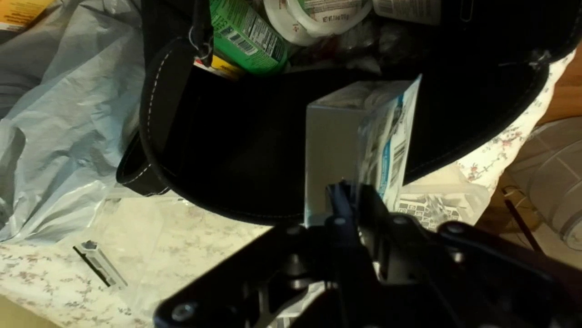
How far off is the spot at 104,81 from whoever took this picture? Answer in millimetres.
That's 392mm.
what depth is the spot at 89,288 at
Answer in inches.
I'd say 42.0in.
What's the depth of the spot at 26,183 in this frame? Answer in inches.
It's roughly 13.2in from the lens.
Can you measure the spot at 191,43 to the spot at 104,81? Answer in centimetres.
~21.8cm
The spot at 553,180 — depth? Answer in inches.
The camera is 57.1in from the spot at 553,180.
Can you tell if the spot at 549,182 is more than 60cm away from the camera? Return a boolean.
true
